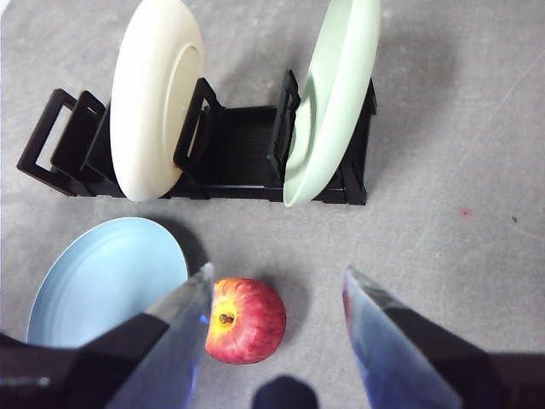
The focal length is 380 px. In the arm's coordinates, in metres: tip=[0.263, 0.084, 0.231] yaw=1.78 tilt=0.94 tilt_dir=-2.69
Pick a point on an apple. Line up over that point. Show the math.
Apple: at (248, 319)
Where the gripper would land: (360, 364)
Error right in the image ≈ -0.076 m
Error up in the image ≈ 0.026 m
Image right, in the arm's axes = (cos(yaw), sin(yaw)) = (cos(1.78), sin(1.78)) = (-0.208, 0.978)
Image up, in the arm's axes = (-sin(yaw), cos(yaw)) = (-0.978, -0.208)
Move = error right × image right + error up × image up = -0.076 × (-0.208, 0.978) + 0.026 × (-0.978, -0.208) = (-0.010, -0.080) m
Target = tip + move = (0.263, 0.084) + (-0.010, -0.080) = (0.253, 0.004) m
Distance to move = √((-0.010)² + (-0.080)²) = 0.081 m
Lined up already (within 0.02 m)? 0.081 ≥ 0.02, so no
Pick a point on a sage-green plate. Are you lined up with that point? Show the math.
Sage-green plate: at (332, 95)
Where the gripper would land: (360, 364)
Error right in the image ≈ 0.018 m (measured parallel to the ground, though from here the point appears left of the landing spot)
Error up in the image ≈ 0.129 m
Image right, in the arm's axes = (cos(yaw), sin(yaw)) = (cos(1.78), sin(1.78)) = (-0.208, 0.978)
Image up, in the arm's axes = (-sin(yaw), cos(yaw)) = (-0.978, -0.208)
Move = error right × image right + error up × image up = 0.018 × (-0.208, 0.978) + 0.129 × (-0.978, -0.208) = (-0.130, -0.009) m
Target = tip + move = (0.263, 0.084) + (-0.130, -0.009) = (0.133, 0.075) m
Distance to move = √((-0.130)² + (-0.009)²) = 0.130 m
Lined up (within 0.02 m)? 0.130 ≥ 0.02, so no
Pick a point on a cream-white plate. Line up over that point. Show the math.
Cream-white plate: at (154, 102)
Where the gripper would land: (360, 364)
Error right in the image ≈ -0.122 m
Error up in the image ≈ 0.173 m
Image right, in the arm's axes = (cos(yaw), sin(yaw)) = (cos(1.78), sin(1.78)) = (-0.208, 0.978)
Image up, in the arm's axes = (-sin(yaw), cos(yaw)) = (-0.978, -0.208)
Move = error right × image right + error up × image up = -0.122 × (-0.208, 0.978) + 0.173 × (-0.978, -0.208) = (-0.144, -0.155) m
Target = tip + move = (0.263, 0.084) + (-0.144, -0.155) = (0.119, -0.071) m
Distance to move = √((-0.144)² + (-0.155)²) = 0.212 m
Lined up already (within 0.02 m)? 0.212 ≥ 0.02, so no
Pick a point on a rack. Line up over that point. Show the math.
Rack: at (239, 153)
Where the gripper would land: (360, 364)
Error right in the image ≈ -0.114 m
Error up in the image ≈ 0.229 m
Image right, in the arm's axes = (cos(yaw), sin(yaw)) = (cos(1.78), sin(1.78)) = (-0.208, 0.978)
Image up, in the arm's axes = (-sin(yaw), cos(yaw)) = (-0.978, -0.208)
Move = error right × image right + error up × image up = -0.114 × (-0.208, 0.978) + 0.229 × (-0.978, -0.208) = (-0.200, -0.159) m
Target = tip + move = (0.263, 0.084) + (-0.200, -0.159) = (0.063, -0.075) m
Distance to move = √((-0.200)² + (-0.159)²) = 0.256 m
Lined up already (within 0.02 m)? 0.256 ≥ 0.02, so no
